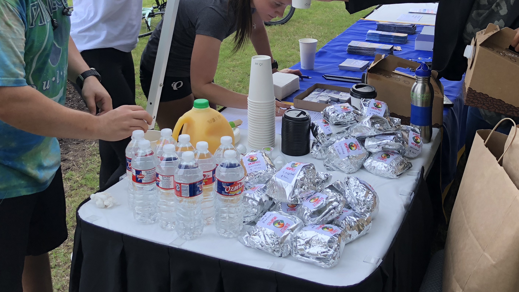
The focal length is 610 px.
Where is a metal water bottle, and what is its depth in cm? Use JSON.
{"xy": [422, 102], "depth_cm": 184.5}
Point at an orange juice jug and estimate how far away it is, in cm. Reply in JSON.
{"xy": [203, 124], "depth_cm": 160.5}
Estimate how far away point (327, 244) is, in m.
1.288
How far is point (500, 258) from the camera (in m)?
1.330
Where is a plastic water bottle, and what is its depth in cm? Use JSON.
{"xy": [166, 186], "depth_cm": 139.5}
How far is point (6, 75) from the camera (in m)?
1.233
